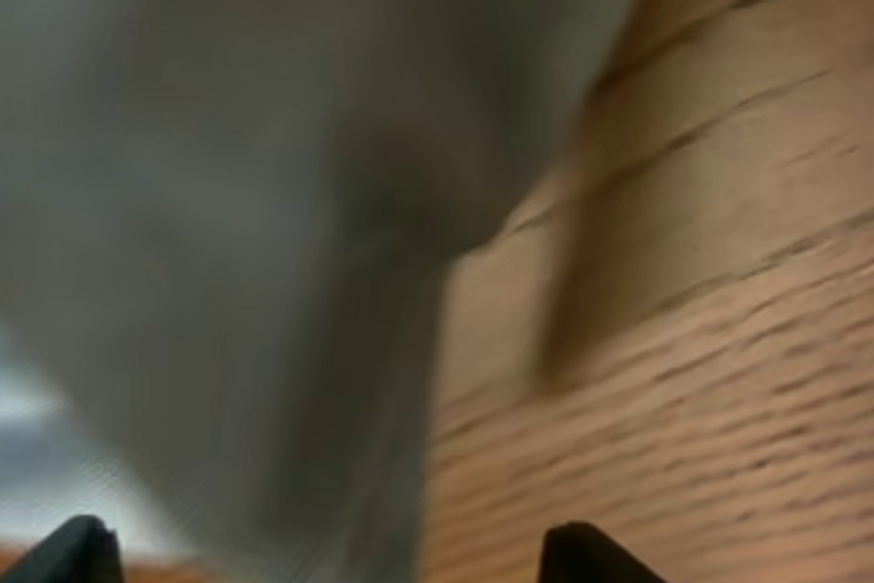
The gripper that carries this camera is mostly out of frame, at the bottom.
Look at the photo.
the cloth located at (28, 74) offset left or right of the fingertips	Left: 2.8 cm
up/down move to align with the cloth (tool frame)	Up: 5.1 cm
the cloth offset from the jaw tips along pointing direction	1.2 cm
